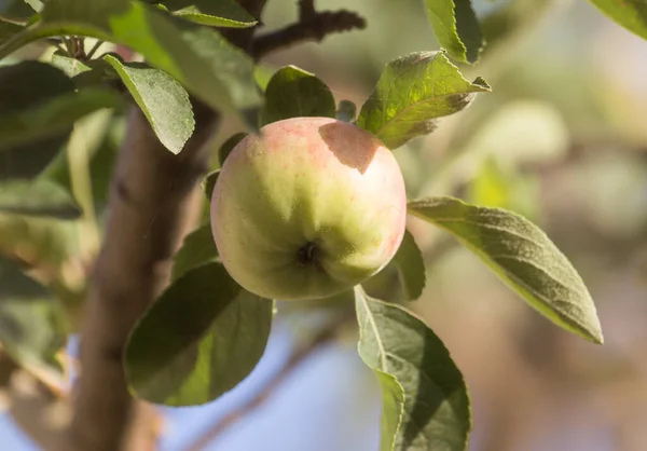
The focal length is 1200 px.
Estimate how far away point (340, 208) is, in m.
0.395
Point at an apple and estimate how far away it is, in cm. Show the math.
Location: (307, 208)
Edge pixels: (217, 245), (400, 172)
Size in the image = √((400 − 217)² + (245 − 172)²) = 197 px
Actual size ≈ 6.5 cm
Distance from the camera = focal length × actual size ÷ size in the image = 1200 × 6.5 ÷ 197 = 39.6 cm
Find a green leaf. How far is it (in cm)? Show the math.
Location: (519, 260)
Edge pixels: (430, 197), (603, 340)
Size in the image = √((603 − 430)² + (340 − 197)²) = 224 px
Actual size ≈ 8.0 cm
Distance from the camera = focal length × actual size ÷ size in the image = 1200 × 8.0 ÷ 224 = 42.9 cm
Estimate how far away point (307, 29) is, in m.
0.473
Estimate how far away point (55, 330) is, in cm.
51.9
